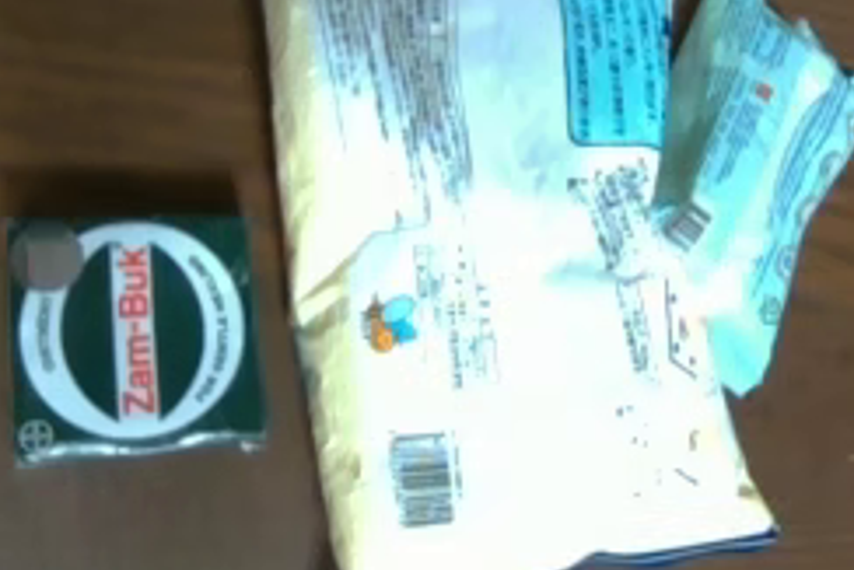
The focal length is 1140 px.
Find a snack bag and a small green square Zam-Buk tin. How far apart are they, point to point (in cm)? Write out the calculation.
Snack bag: at (530, 456), depth ≈ 30.5 cm
Small green square Zam-Buk tin: at (134, 288), depth ≈ 29.4 cm
Gap in the image plane ≈ 11.2 cm
Depth gap = 30.5 - 29.4 = 1.1 cm
Straight-line distance = √(gap in the image plane² + depth gap²) = √(11.2² + 1.1²) = 11.3 cm
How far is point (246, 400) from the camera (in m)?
0.301
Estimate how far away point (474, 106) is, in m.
0.296
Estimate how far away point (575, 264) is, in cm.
30.4
